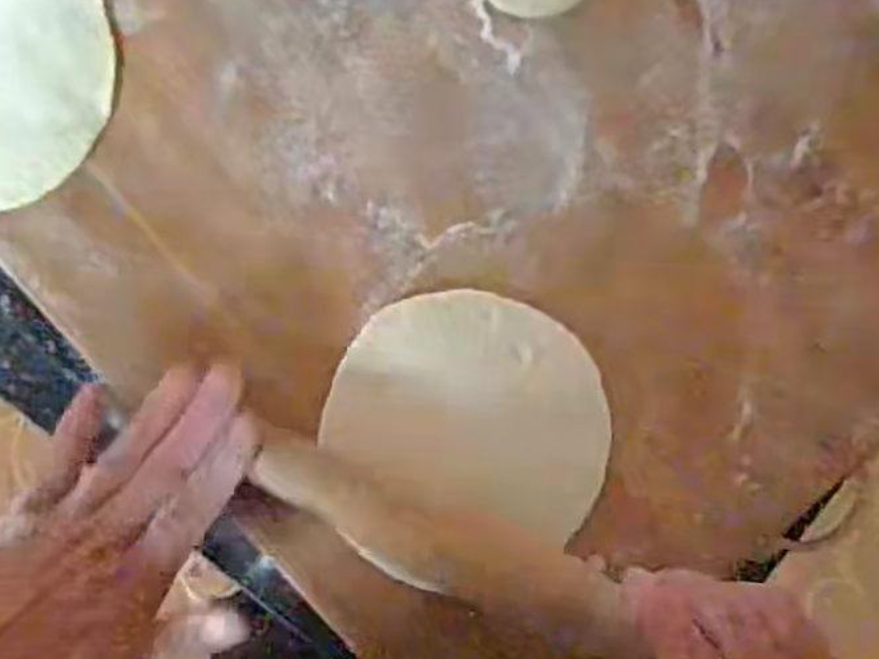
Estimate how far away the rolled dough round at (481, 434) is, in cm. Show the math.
Edge pixels: (345, 350), (610, 459)
Real size ≈ 13.0 cm
Apparent size = √((610 - 345)² + (459 - 350)²) = 287 px
Focal length ≈ 980 px
Distance from the camera = focal length · real size / apparent size = 980 · 13.0 / 287 = 44.4 cm
